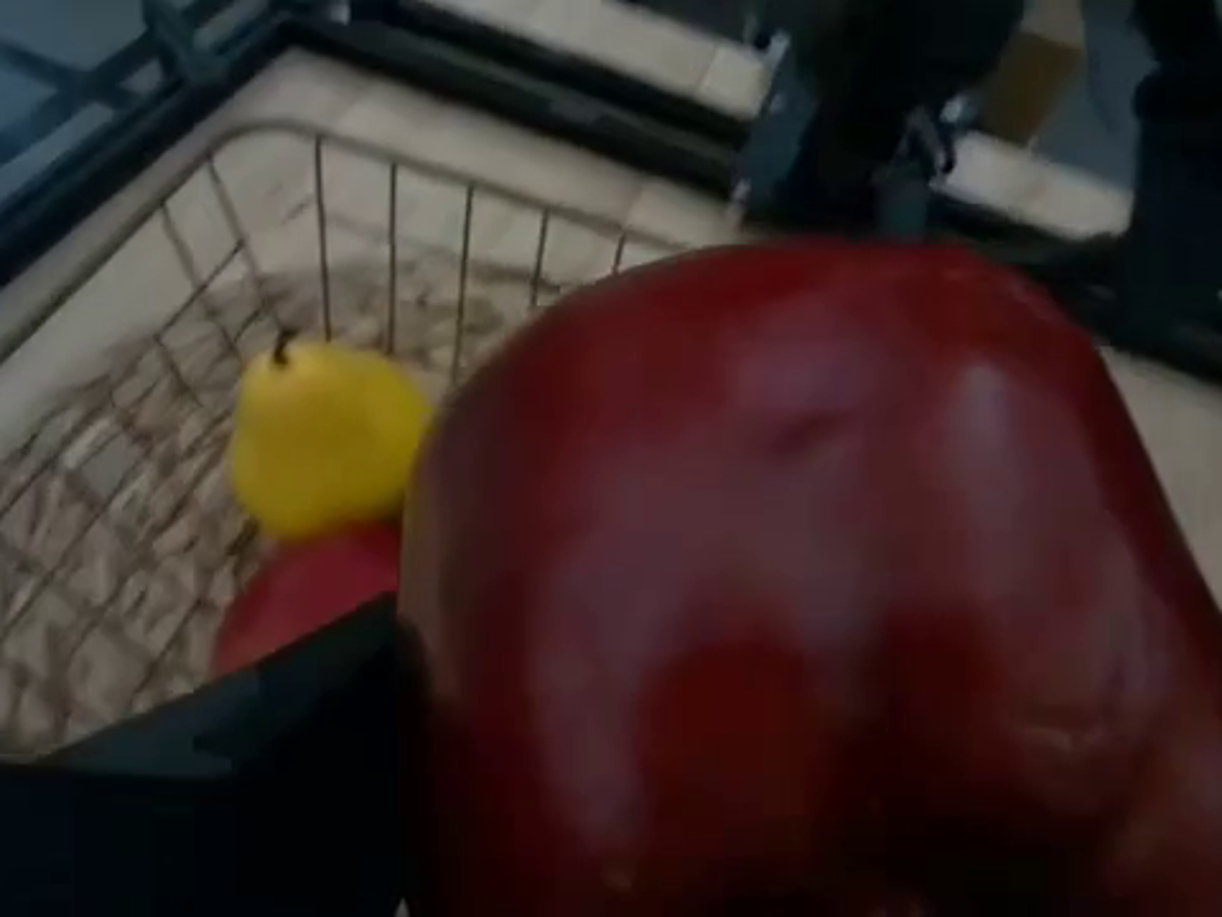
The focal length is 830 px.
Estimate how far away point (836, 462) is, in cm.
6.4
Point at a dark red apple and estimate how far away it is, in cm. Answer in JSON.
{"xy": [815, 615], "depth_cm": 6.0}
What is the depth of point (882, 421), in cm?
6.4
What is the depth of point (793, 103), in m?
0.529
